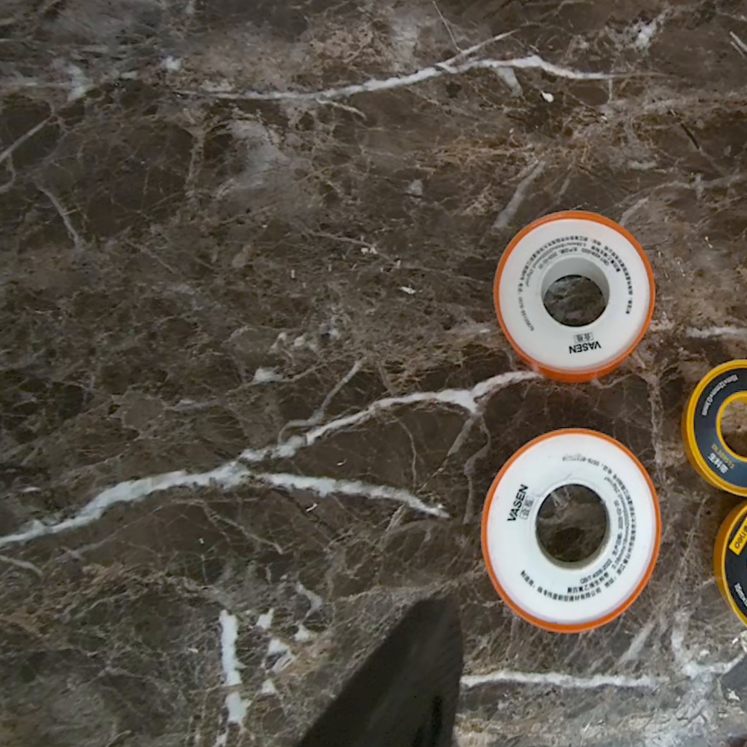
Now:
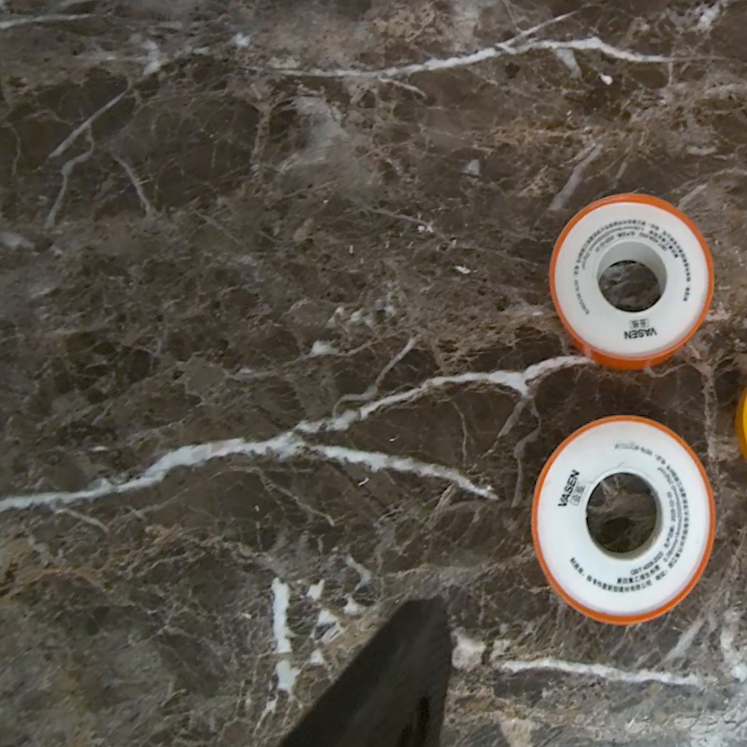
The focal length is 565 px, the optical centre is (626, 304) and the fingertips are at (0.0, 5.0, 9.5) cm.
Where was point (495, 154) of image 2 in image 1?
[438, 173]
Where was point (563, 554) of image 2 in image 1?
[513, 568]
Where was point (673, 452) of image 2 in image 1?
[620, 462]
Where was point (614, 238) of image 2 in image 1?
[557, 254]
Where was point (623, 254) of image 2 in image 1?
[567, 269]
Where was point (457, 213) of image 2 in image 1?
[401, 233]
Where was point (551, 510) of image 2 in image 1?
[501, 525]
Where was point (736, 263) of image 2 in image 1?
[678, 274]
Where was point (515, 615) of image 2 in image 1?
[469, 631]
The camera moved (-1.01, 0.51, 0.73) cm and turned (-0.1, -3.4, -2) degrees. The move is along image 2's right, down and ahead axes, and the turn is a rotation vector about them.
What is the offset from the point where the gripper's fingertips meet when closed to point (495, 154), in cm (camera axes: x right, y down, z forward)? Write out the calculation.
Match in image 1: (438, 173)
Lens distortion: small
With the camera's turn undone = (438, 173) rotated by (0.1, 3.4, 2) degrees = (479, 168)
Disparity in x = 479 − 495 = -16 px
Pixels from centre = 479 − 626 = -147 px
Depth = (focal length × move right − pixels from centre × move ahead) / disparity = (565 × (-1.01) − (-147) × 0.73) / (-16) = (-570.65 − (-107.31)) / (-16) = -463.34 / (-16) = 29.0 cm
Right of the camera ≈ -6.8 cm
Down from the camera ≈ -7.2 cm
From the fingertips = (right, down, depth) − fingertips = (-6.8, -7.2, 29.0) − (0.0, 5.0, 9.5) = (-6.8, -12.2, 19.5) cm
Between the fingers? no
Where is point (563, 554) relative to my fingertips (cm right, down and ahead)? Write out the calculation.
Match in image 1: (513, 568)
Lens distortion: small
With the camera's turn undone = (513, 568) rotated by (0.1, 3.4, 2) degrees = (539, 561)
Disparity in x = 539 − 563 = -24 px
Pixels from centre = 539 − 626 = -87 px
Depth = (focal length × move right − pixels from centre × move ahead) / disparity = (565 × (-1.01) − (-87) × 0.73) / (-24) = (-570.65 − (-63.51)) / (-24) = -507.14 / (-24) = 21.1 cm
Right of the camera ≈ -2.4 cm
Down from the camera ≈ 8.8 cm
From the fingertips = (right, down, depth) − fingertips = (-2.4, 8.8, 21.1) − (0.0, 5.0, 9.5) = (-2.4, 3.8, 11.6) cm
Between the fingers? no
